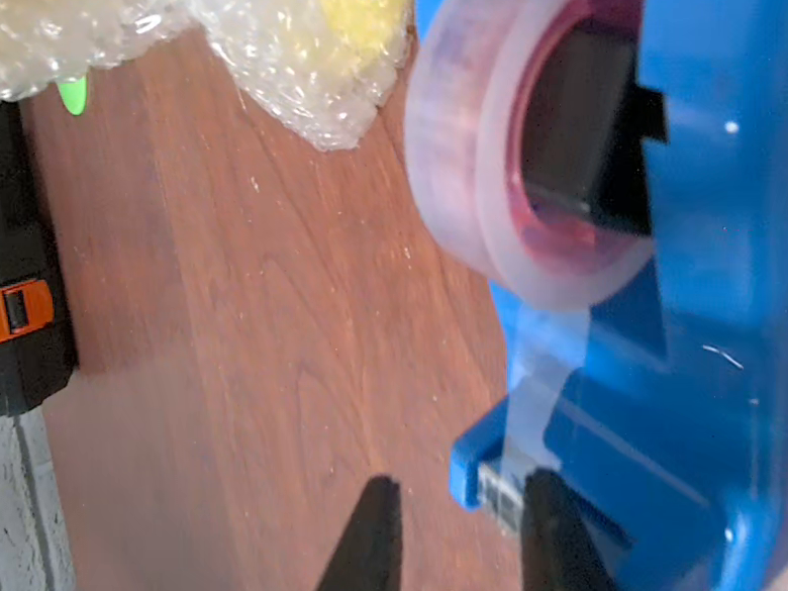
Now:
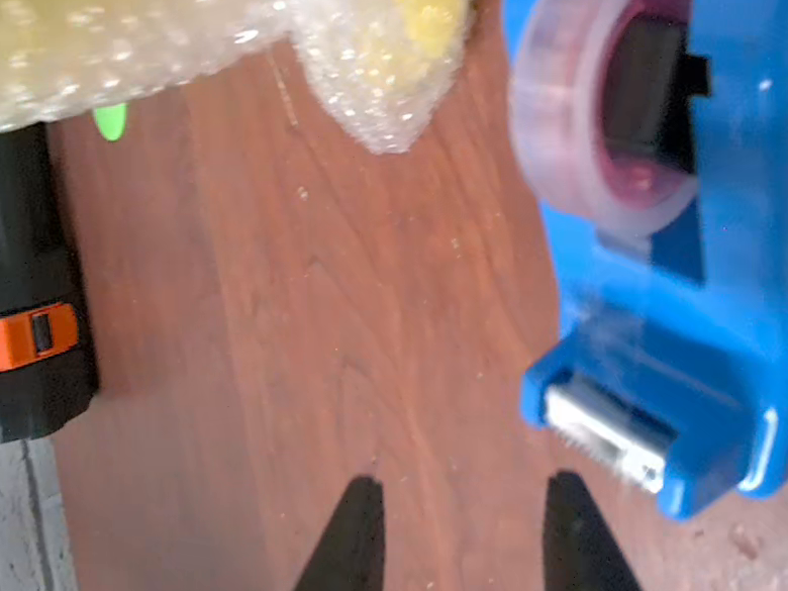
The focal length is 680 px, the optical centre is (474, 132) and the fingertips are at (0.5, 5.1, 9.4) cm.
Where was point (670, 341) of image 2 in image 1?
[620, 420]
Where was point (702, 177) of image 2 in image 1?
[660, 234]
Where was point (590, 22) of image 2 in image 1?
[506, 33]
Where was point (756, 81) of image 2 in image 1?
[722, 121]
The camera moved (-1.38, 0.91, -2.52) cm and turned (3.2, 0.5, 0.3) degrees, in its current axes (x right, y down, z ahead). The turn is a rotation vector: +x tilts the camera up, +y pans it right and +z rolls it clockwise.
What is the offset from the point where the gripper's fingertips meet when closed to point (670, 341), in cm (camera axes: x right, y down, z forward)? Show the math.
Match in image 1: (620, 420)
Lens distortion: small
Corrected for the turn = (620, 420) rotated by (-3.2, -0.5, -0.3) degrees = (619, 465)
Disparity in y = 465 - 341 = 124 px
Pixels from centre = 465 - 132 = 333 px
Depth = (focal length * move down - pixels from centre * move ahead) / disparity = (680 * 0.91 - 333 * (-2.52)) / 124 = (618.8 - (-839.16)) / 124 = 1457.96 / 124 = 11.8 cm
Right of the camera ~ 3.4 cm
Down from the camera ~ 3.4 cm
From the fingertips = (right, down, depth) - fingertips = (3.4, 3.4, 11.8) - (0.5, 5.1, 9.4) = (2.9, -1.7, 2.4) cm
Between the fingers? no
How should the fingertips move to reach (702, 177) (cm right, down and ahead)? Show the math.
Match in image 1: (660, 234)
Lens distortion: small
Corrected for the turn = (660, 234) rotated by (-3.2, -0.5, -0.3) degrees = (656, 272)
Disparity in y = 272 - 177 = 95 px
Pixels from centre = 272 - 132 = 140 px
Depth = (focal length * move down - pixels from centre * move ahead) / disparity = (680 * 0.91 - 140 * (-2.52)) / 95 = (618.8 - (-352.8)) / 95 = 971.6 / 95 = 10.2 cm
Right of the camera = (x - centre x) * depth / focal length = (702 - 474) * 10.2 / 680 = 3.4 cm
Down from the camera = (y - centre y) * depth / focal length = (177 - 132) * 10.2 / 680 = 0.7 cm
From the fingertips = (right, down, depth) - fingertips = (3.4, 0.7, 10.2) - (0.5, 5.1, 9.4) = (2.9, -4.4, 0.8) cm
Between the fingers? no
